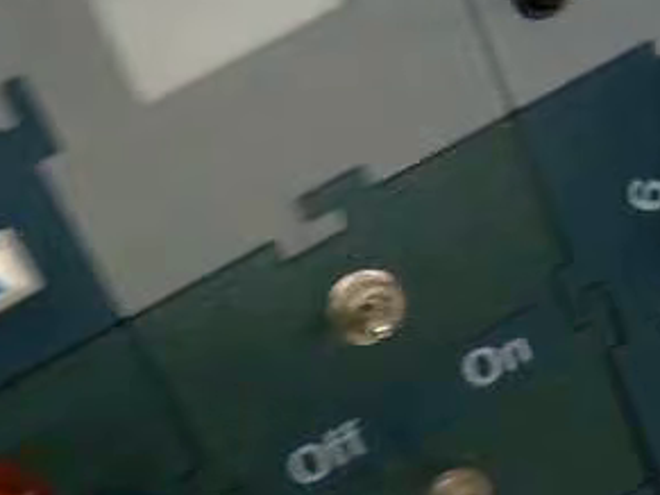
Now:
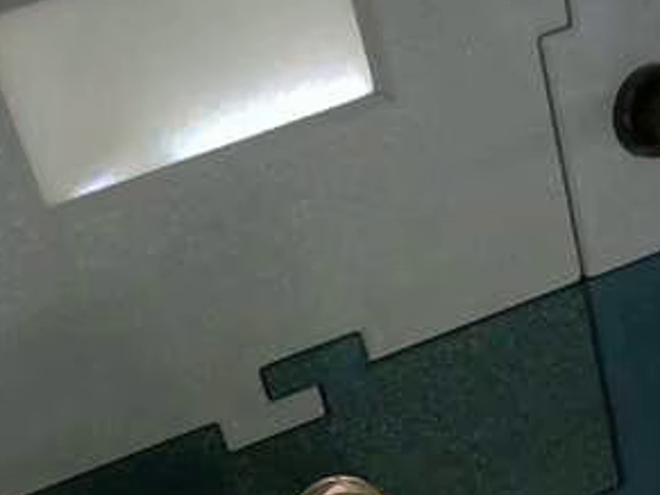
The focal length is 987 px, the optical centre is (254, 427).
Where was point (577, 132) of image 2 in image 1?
[488, 10]
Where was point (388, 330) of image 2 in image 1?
[380, 163]
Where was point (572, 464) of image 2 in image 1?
[530, 246]
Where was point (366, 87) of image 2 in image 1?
out of view
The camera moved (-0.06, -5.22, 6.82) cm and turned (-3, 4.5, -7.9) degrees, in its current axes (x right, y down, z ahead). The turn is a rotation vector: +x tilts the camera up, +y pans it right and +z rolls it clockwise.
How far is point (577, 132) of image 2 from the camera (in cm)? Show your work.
In image 1: (488, 10)
Lens distortion: small
Corrected for the turn = (488, 10) rotated by (3, -4.5, 7.9) degrees = (471, -13)
Parallax in y = -13 - 132 = -145 px
Pixels from centre = -13 - 427 = -440 px
Depth = (focal length * move down - pixels from centre * move ahead) / parallax = (987 * (-5.22) - (-440) * 6.82) / (-145) = (-5152.14 - (-3000.8)) / (-145) = -2151.34 / (-145) = 14.8 cm
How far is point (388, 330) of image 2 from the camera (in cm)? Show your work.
In image 1: (380, 163)
Lens distortion: small
Corrected for the turn = (380, 163) rotated by (3, -4.5, 7.9) degrees = (342, 124)
Parallax in y = 124 - 330 = -206 px
Pixels from centre = 124 - 427 = -303 px
Depth = (focal length * move down - pixels from centre * move ahead) / parallax = (987 * (-5.22) - (-303) * 6.82) / (-206) = (-5152.14 - (-2066.46)) / (-206) = -3085.68 / (-206) = 15.0 cm
